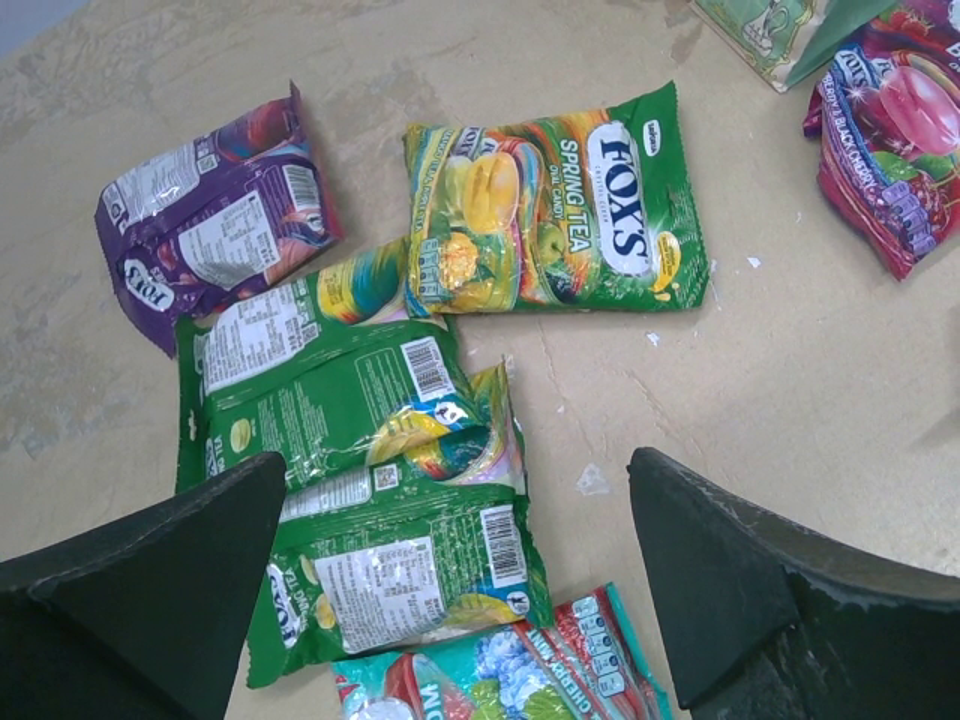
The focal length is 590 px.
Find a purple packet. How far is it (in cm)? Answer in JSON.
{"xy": [207, 224], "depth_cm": 35.3}
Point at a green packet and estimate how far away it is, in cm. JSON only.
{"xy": [564, 210], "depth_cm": 31.4}
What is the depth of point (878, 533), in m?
0.280
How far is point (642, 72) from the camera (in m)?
0.365
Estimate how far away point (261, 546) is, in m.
0.132
